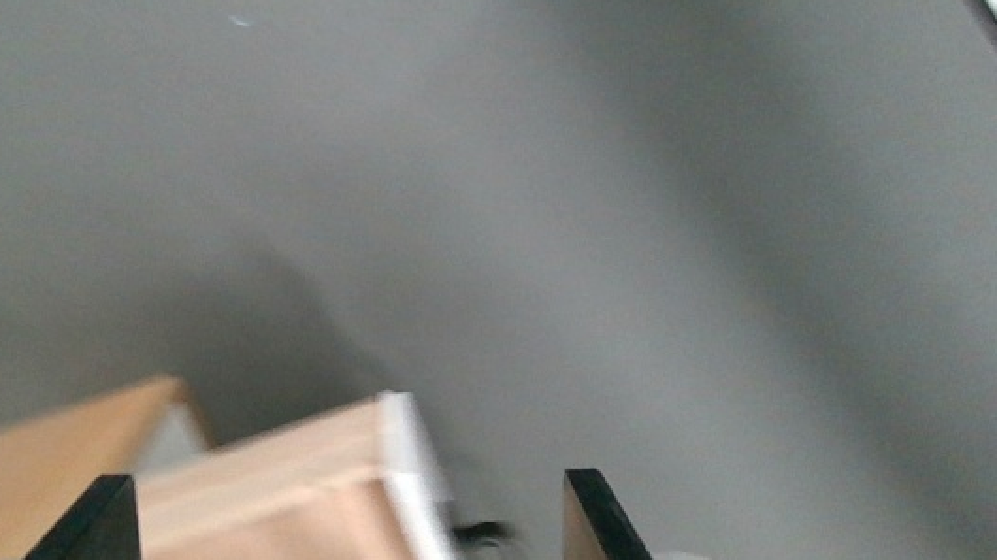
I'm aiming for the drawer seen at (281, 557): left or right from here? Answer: Left
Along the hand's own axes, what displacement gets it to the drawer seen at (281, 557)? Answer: 57 mm left, 136 mm down, 236 mm forward
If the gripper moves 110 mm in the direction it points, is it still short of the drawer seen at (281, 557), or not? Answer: Yes
